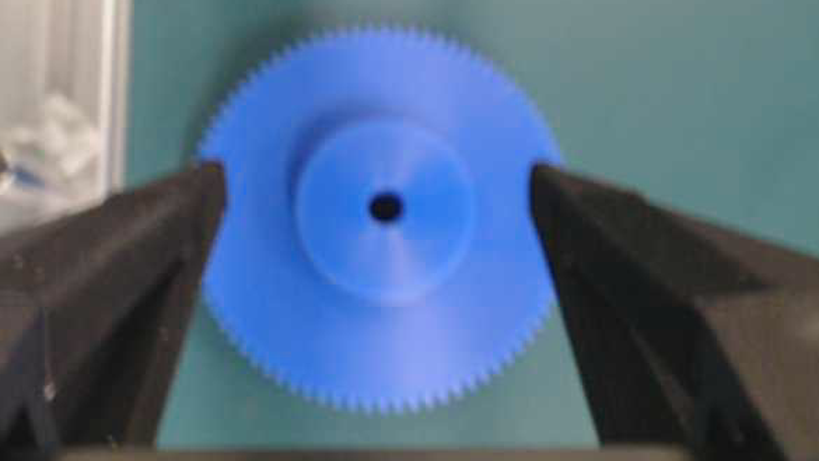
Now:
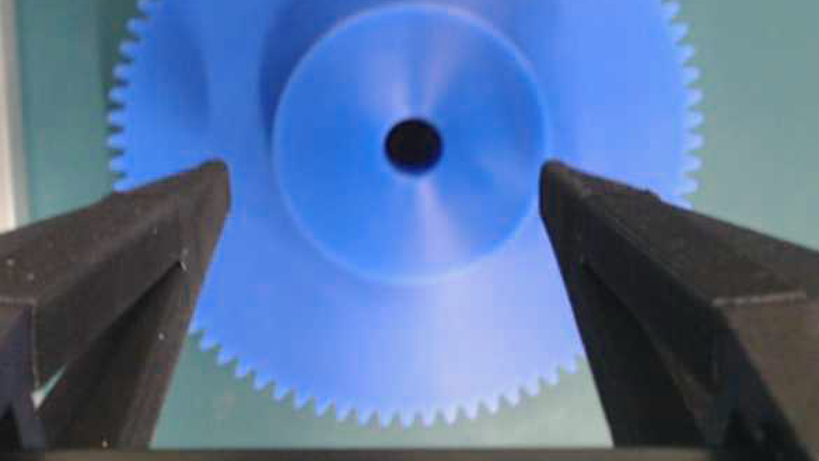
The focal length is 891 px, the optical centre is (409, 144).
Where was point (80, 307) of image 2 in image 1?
on the gripper
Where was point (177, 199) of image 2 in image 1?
on the gripper
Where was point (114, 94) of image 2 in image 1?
hidden
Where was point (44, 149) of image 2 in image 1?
hidden
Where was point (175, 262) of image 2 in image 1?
on the gripper
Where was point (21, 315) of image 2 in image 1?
on the gripper
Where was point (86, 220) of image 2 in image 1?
on the gripper
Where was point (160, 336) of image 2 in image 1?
on the gripper
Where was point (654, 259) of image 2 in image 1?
on the gripper
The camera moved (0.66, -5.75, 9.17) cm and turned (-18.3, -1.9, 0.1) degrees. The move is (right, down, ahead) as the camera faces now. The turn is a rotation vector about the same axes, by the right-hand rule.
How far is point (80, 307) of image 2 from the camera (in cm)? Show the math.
In image 1: it moves with the camera, so can't triangulate
Estimated depth: about 10.6 cm
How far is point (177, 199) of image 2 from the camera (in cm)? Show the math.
In image 1: it moves with the camera, so can't triangulate
Estimated depth: about 14.0 cm
